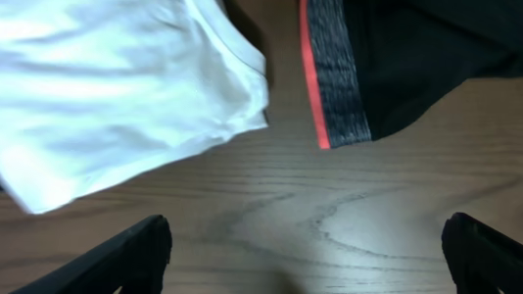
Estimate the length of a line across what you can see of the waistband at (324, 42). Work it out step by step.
Actual span ~ 4.1 cm
Edge pixels: (301, 46), (349, 39)
Span in the image = sqrt((349 - 301)**2 + (46 - 39)**2) = 49 px
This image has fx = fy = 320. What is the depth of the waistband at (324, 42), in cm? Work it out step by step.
Depth = focal length * actual span / span in the image = 320 * 4.1 / 49 = 26.8 cm
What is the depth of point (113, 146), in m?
0.22
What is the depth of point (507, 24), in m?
0.26
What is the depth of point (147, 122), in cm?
22.9
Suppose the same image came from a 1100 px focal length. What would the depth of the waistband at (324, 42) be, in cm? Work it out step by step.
Depth = focal length * actual span / span in the image = 1100 * 4.1 / 49 = 92.0 cm
